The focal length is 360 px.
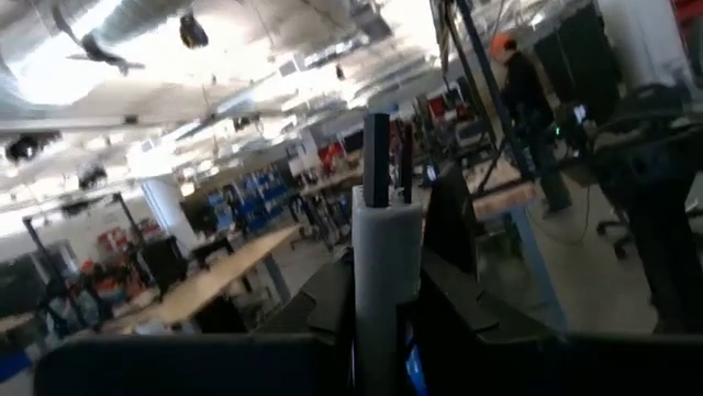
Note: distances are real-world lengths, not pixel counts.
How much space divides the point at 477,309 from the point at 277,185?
5441 millimetres

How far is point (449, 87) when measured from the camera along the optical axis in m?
5.043

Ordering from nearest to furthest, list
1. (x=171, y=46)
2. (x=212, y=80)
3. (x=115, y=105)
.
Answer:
1. (x=171, y=46)
2. (x=115, y=105)
3. (x=212, y=80)

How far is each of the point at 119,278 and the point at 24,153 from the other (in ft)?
5.987

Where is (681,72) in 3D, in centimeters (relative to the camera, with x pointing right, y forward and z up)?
(342.3, 367.3, 134.2)

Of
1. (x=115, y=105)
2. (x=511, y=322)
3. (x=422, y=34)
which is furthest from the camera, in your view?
(x=422, y=34)

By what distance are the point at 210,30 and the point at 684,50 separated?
16.485 ft

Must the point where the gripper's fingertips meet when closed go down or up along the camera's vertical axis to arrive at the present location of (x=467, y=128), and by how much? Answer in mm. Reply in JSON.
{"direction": "up", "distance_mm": 577}

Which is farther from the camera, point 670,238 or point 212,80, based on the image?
point 212,80

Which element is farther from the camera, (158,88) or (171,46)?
(158,88)

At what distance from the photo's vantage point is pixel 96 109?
3947 mm

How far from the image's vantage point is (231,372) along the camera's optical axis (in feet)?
0.117

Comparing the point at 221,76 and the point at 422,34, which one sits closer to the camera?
the point at 221,76

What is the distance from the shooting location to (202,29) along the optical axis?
11.433 feet

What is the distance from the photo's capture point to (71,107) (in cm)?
360.6

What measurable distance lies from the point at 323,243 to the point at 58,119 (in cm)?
353.1

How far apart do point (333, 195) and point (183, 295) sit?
2859mm

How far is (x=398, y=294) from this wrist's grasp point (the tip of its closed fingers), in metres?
0.037

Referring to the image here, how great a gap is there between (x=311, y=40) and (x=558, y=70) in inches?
126.67

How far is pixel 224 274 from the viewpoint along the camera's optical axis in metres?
2.966

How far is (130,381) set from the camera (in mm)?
36

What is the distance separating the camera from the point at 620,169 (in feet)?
1.222

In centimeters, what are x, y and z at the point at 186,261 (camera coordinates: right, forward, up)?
(-166.8, 352.8, -60.1)

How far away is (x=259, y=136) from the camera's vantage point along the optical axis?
5.466 m

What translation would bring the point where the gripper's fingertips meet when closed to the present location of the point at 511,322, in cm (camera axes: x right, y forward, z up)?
(1.7, -4.8, -0.2)

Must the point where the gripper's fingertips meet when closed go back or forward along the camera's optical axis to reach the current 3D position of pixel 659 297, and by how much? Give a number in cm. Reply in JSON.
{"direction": "forward", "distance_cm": 30.6}

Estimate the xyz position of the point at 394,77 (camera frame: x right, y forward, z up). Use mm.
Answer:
(632, 5427, 1882)
